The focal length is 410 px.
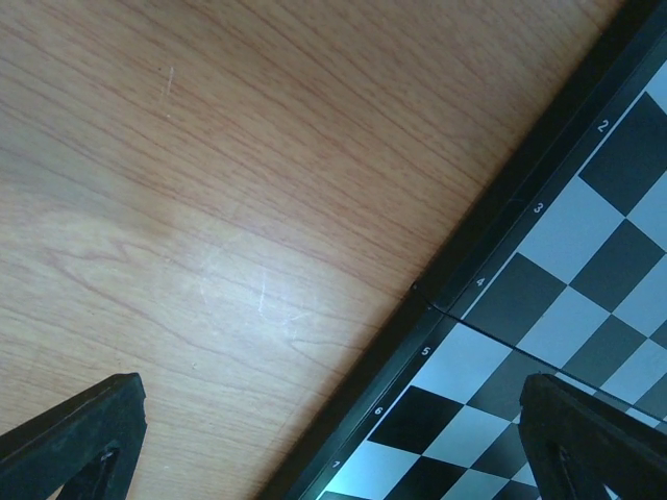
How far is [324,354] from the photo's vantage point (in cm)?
16.4

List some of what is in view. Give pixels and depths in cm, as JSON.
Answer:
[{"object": "board", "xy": [584, 261], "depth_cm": 15.4}]

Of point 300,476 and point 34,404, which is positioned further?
point 300,476

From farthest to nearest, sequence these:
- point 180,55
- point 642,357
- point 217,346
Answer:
point 642,357 > point 217,346 > point 180,55

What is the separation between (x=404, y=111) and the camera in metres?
0.130

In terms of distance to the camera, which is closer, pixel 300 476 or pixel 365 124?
pixel 365 124

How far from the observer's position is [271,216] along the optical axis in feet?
0.440

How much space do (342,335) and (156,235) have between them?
0.079 metres

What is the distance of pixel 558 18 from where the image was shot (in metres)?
0.128

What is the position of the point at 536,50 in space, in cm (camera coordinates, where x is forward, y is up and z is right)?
(13.1, 6.5, 6.7)

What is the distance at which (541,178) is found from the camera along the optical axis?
0.441ft

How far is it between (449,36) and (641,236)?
0.107m

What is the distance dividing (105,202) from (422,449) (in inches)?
6.29

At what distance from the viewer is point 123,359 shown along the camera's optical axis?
0.144 m

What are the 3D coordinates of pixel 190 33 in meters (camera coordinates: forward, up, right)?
(0.107, 0.058, -0.037)

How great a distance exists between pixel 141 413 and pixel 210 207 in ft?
0.204

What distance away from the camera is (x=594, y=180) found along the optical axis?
0.454ft

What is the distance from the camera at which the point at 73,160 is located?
4.46 inches
